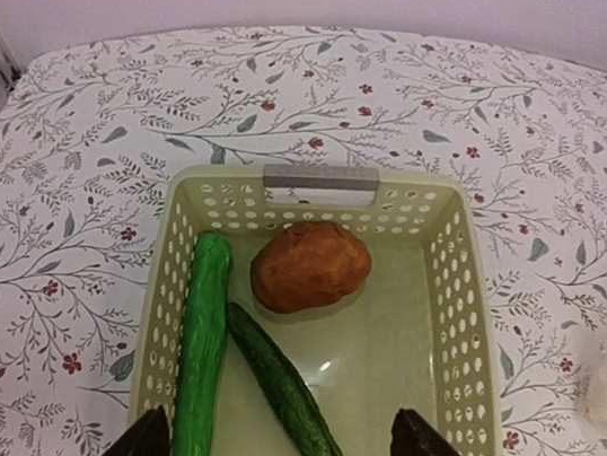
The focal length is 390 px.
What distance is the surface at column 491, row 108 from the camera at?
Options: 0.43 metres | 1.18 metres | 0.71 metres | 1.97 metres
0.43 metres
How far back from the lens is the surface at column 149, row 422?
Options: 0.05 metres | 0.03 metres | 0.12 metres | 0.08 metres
0.08 metres
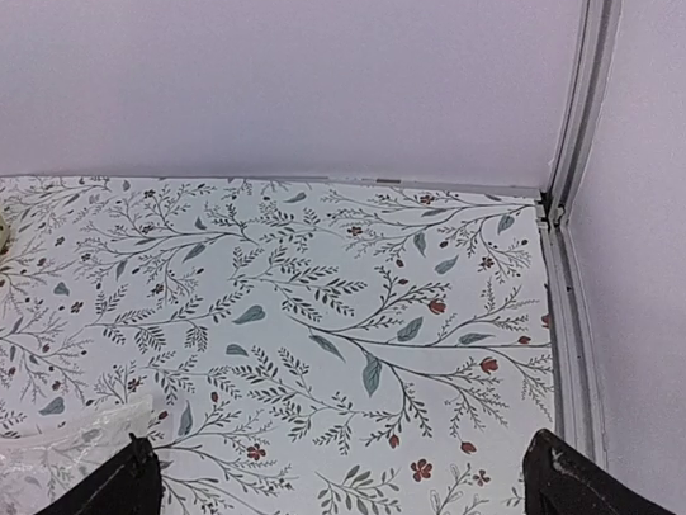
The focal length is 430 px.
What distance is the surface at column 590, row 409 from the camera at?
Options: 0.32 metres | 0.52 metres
0.32 metres
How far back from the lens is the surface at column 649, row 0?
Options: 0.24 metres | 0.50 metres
0.24 metres
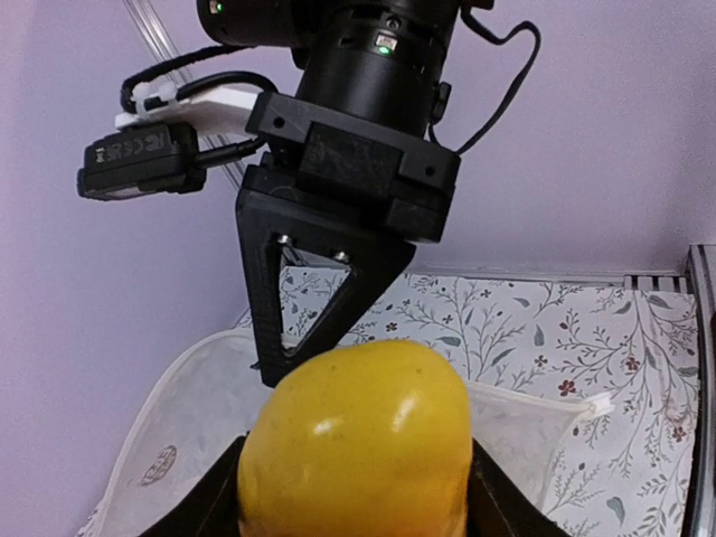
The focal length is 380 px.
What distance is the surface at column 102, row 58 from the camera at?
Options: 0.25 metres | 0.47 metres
0.47 metres
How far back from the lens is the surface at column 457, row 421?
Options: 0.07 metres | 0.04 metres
0.07 metres
